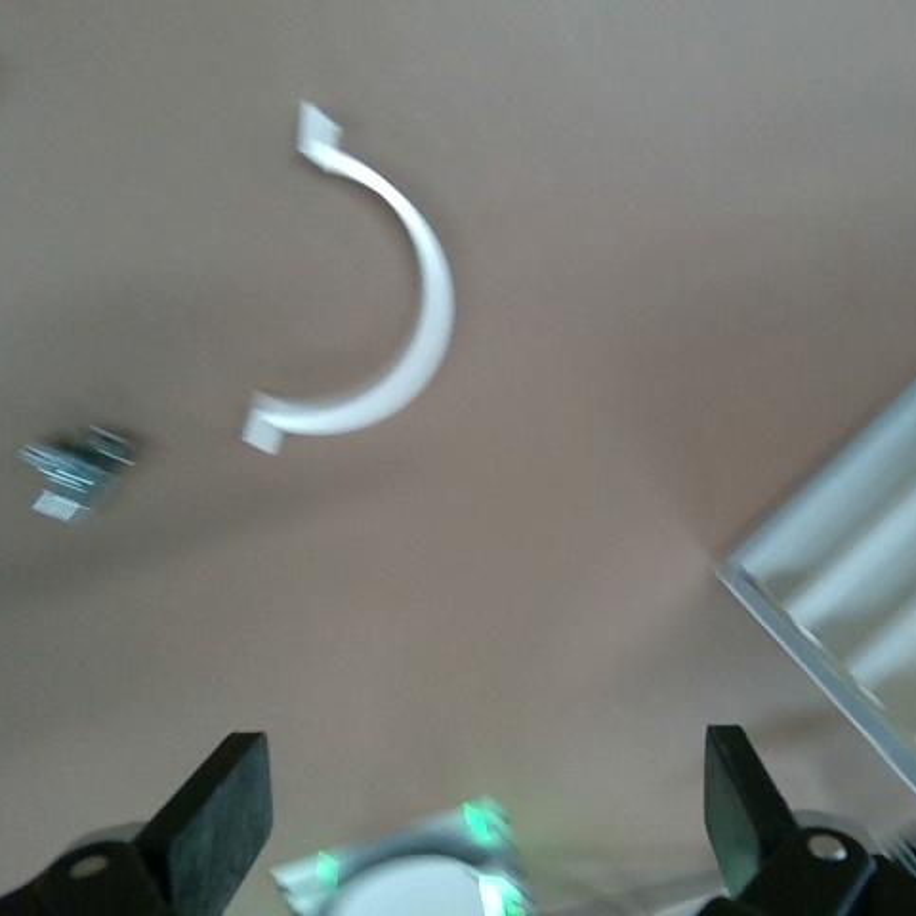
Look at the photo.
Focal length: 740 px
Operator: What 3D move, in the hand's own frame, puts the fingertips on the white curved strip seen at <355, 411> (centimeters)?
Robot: 10.5 cm left; 7.0 cm up; 31.0 cm forward.
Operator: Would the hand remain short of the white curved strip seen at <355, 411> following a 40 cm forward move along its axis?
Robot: No.
